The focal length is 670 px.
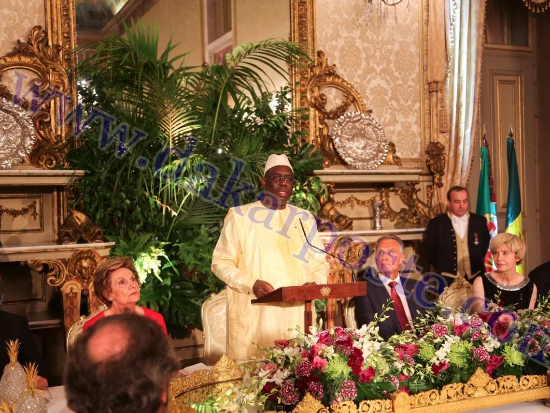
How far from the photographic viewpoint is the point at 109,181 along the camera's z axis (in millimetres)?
5206

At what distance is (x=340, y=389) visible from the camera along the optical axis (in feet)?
7.04

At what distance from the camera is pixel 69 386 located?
114cm

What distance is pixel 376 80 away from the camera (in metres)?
6.82

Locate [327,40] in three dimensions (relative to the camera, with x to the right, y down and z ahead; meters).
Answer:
(0.51, -1.62, 6.58)

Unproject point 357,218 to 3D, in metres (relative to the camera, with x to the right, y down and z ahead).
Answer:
(0.82, 0.12, 6.71)

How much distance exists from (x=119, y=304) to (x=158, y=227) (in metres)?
2.15

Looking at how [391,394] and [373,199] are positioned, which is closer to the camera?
[391,394]

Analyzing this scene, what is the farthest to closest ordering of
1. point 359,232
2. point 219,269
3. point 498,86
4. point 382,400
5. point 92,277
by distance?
point 498,86, point 359,232, point 92,277, point 219,269, point 382,400

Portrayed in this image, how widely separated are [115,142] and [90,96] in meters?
0.47

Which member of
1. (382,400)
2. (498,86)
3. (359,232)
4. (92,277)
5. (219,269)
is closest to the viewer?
(382,400)

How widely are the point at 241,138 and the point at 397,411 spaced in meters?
3.40

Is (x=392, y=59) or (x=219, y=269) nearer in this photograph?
(x=219, y=269)

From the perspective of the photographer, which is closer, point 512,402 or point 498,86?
point 512,402

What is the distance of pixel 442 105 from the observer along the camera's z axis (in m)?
7.01

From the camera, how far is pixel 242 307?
11.2ft

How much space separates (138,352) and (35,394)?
1124 millimetres

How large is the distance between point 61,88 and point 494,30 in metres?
4.99

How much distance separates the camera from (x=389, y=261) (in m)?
3.81

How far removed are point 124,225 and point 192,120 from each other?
98 centimetres

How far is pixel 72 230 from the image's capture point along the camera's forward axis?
5.10 meters

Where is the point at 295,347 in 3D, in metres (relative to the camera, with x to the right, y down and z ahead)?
(0.07, 0.48, 2.29)

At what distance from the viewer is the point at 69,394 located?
1135mm
